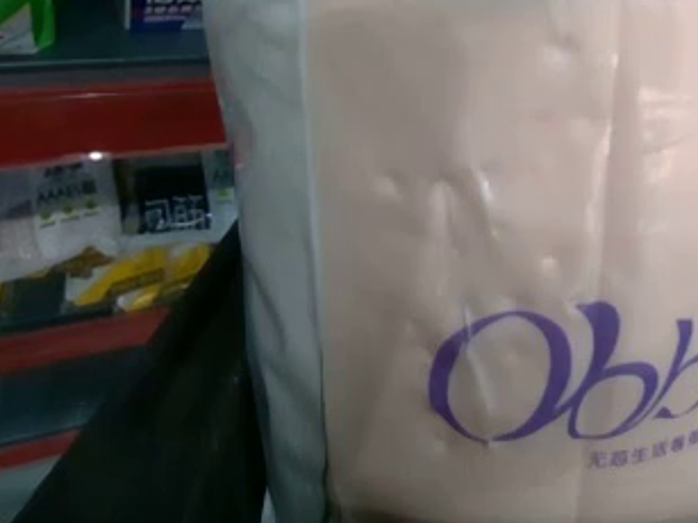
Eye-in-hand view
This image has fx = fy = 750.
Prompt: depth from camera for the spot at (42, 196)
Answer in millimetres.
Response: 655 millimetres, roughly.

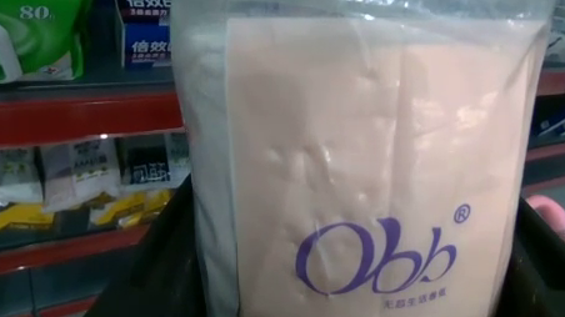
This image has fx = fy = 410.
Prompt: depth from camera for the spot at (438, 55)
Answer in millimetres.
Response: 66 millimetres, roughly.

